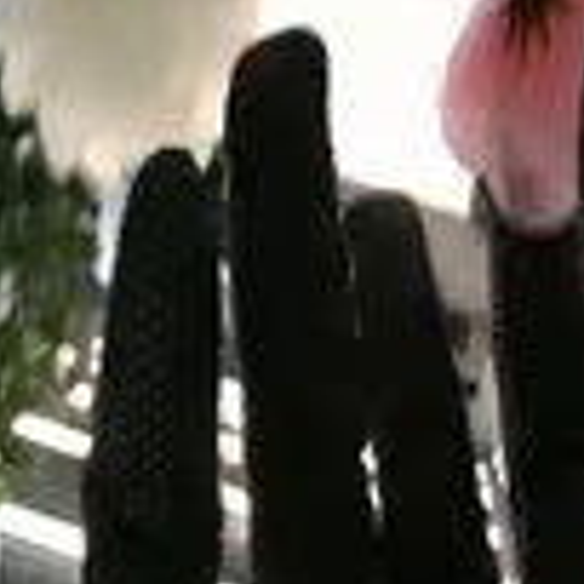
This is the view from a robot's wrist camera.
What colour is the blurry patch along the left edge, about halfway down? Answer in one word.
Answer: Green
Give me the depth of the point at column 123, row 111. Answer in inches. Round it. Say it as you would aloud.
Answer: Seven inches
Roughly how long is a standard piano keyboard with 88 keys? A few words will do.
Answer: About 1.2 metres
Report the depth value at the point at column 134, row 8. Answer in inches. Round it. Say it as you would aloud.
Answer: Seven inches
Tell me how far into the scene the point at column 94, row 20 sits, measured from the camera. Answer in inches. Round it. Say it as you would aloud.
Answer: Seven inches
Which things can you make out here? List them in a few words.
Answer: Black finger-like shapes, pink petals, green foliage
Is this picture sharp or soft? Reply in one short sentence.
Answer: The picture is soft and blurry, with little fine detail.
